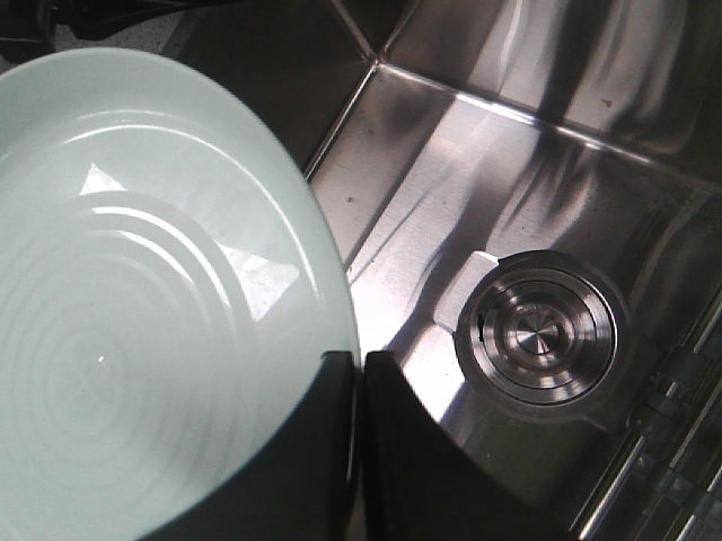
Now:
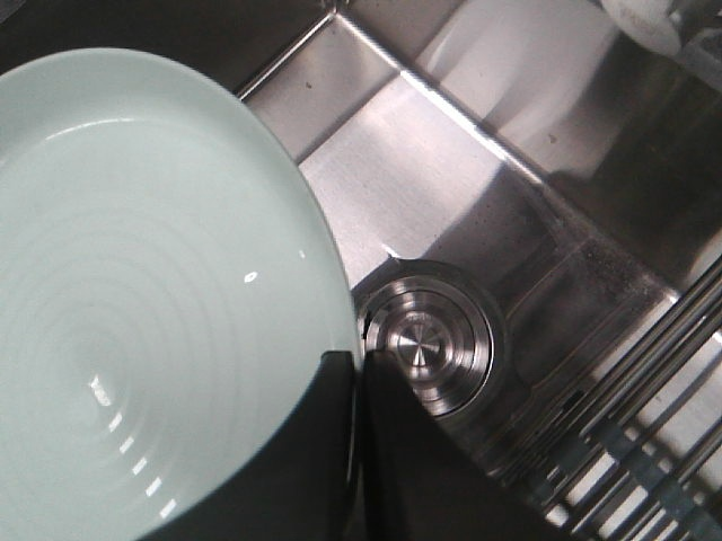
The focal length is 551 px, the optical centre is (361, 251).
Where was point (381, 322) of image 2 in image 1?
[494, 322]
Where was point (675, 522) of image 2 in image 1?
out of view
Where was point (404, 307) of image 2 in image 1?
[512, 301]
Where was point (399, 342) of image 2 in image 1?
[517, 335]
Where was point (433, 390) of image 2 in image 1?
[565, 373]
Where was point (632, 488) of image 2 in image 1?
out of view
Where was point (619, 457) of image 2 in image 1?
out of view
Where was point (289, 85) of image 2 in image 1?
[355, 137]
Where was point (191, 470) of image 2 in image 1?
hidden
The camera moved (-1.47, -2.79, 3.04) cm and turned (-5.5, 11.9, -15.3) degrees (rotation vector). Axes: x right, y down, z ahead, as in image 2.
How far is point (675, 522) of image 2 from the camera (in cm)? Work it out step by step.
Match in image 1: out of view, so can't triangulate
Estimated depth ~ 25.6 cm
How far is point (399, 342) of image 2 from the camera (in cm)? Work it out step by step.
Match in image 1: (517, 335)
Lens distortion: small
Corrected for the turn = (517, 335) rotated by (5.5, -11.9, 15.3) degrees = (379, 302)
Shift in y = 302 - 342 = -40 px
Pixels from centre = 302 - 251 = 51 px
Depth = (focal length * move down - pixels from centre * move ahead) / shift = (551 * (-2.79) - 51 * 3.04) / (-40) = (-1537.29 - 155.04) / (-40) = -1692.33 / (-40) = 42.3 cm
